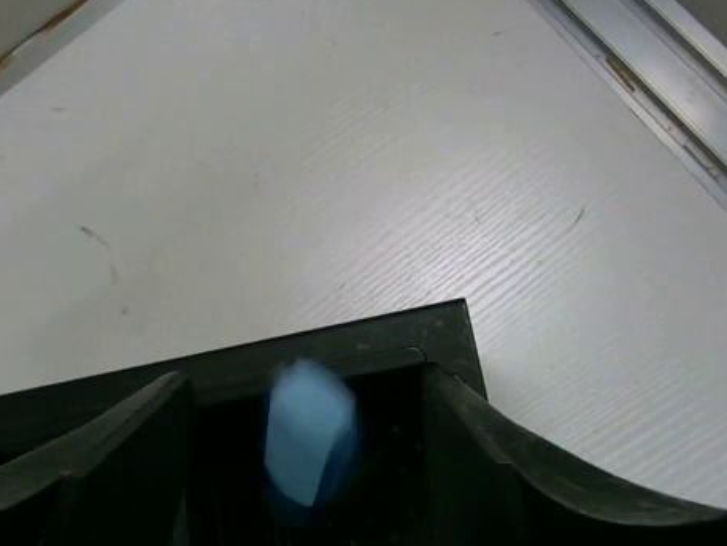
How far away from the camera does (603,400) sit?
27.2 centimetres

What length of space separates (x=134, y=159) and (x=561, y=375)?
250 millimetres

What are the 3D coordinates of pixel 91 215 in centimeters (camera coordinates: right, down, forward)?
(-15.2, -3.2, 34.4)

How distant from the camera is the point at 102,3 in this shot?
388 mm

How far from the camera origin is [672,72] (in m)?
0.311

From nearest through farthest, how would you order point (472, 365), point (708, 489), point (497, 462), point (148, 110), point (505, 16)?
point (497, 462) → point (472, 365) → point (708, 489) → point (505, 16) → point (148, 110)

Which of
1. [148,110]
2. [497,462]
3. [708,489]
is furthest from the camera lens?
[148,110]

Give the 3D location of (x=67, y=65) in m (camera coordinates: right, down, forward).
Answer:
(-0.178, -0.125, 0.372)

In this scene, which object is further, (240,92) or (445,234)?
(240,92)

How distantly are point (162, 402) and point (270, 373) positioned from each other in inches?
2.00

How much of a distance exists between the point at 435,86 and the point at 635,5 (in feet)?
0.352

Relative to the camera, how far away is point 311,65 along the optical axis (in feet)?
1.111

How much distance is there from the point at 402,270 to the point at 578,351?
87 mm

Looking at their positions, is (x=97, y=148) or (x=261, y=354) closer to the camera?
(x=261, y=354)

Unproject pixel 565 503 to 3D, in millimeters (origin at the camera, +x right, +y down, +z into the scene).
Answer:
(23, 26, 71)

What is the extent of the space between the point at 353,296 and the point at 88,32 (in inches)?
9.31

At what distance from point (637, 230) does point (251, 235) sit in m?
0.183

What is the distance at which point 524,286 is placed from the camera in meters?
0.290

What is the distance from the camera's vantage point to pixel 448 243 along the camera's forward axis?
0.301 m

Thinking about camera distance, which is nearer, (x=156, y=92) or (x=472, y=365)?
(x=472, y=365)

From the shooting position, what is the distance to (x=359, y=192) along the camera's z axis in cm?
31.6

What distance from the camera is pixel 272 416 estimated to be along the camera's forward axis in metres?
0.161

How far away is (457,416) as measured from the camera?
10.9 centimetres
